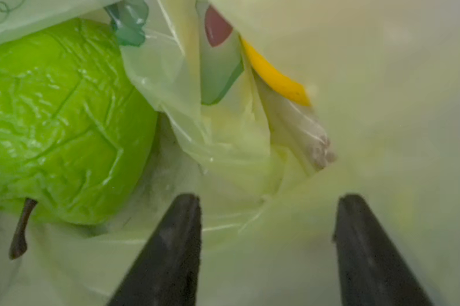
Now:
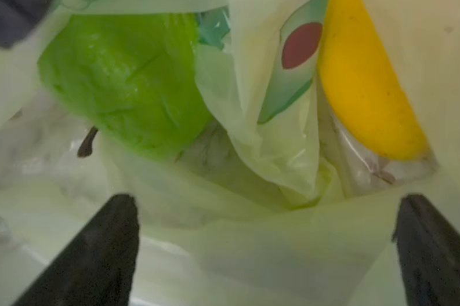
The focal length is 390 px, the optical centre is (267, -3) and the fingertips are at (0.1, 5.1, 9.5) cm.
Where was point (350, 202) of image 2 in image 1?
[312, 179]
